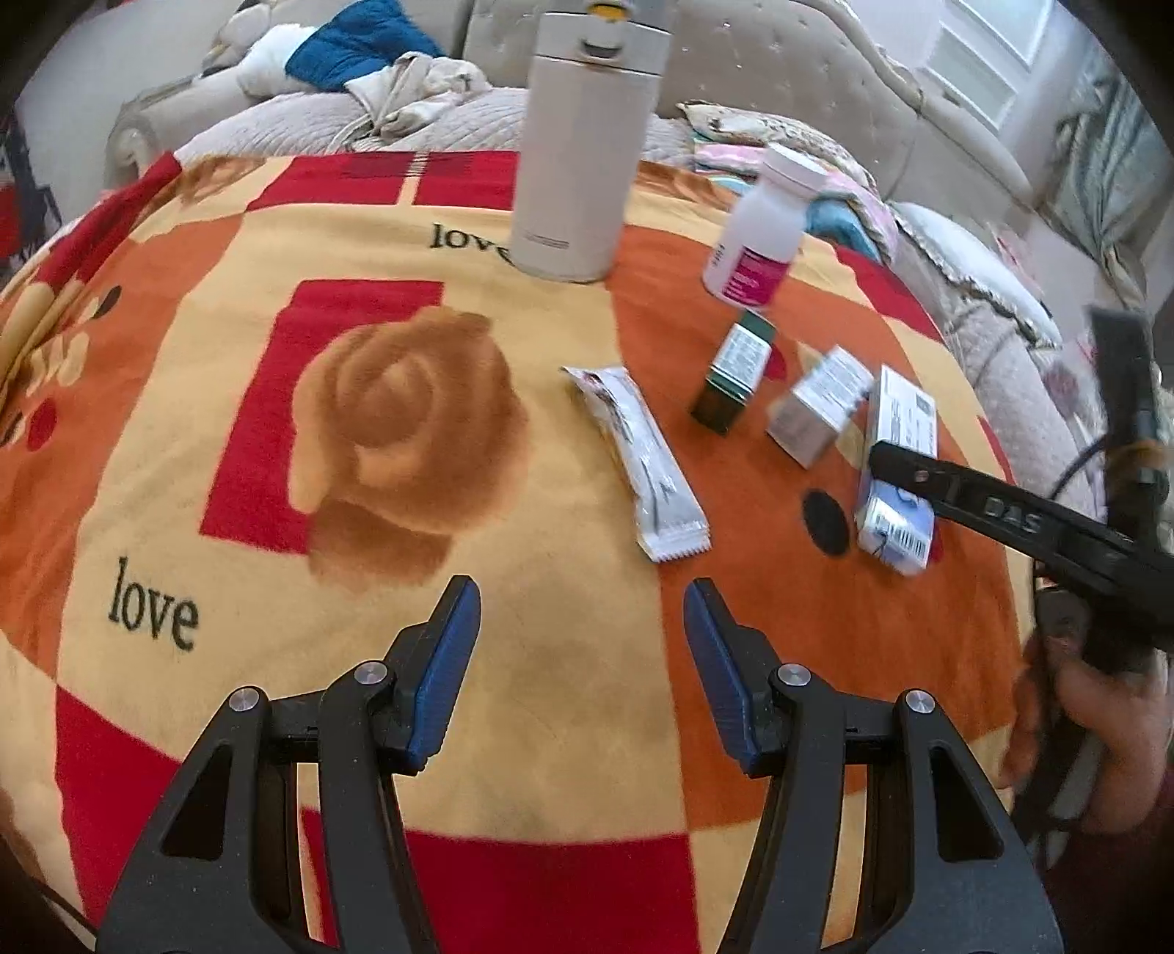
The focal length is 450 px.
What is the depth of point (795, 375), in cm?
23.1
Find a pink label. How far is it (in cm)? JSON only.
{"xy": [756, 278], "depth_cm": 23.7}
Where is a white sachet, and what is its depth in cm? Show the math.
Location: (639, 470)
Opposite edges: (603, 368), (683, 558)
Size in the image = √((683 − 603)² + (558 − 368)²) = 206 px
True size ≈ 8.0 cm
Distance = focal length × true size ÷ size in the image = 450 × 8.0 ÷ 206 = 17.5 cm
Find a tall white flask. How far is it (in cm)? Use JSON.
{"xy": [580, 147], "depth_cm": 17.0}
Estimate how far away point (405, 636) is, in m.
0.09
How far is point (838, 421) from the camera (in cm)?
17.6
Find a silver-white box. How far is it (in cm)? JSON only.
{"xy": [822, 408], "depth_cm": 17.9}
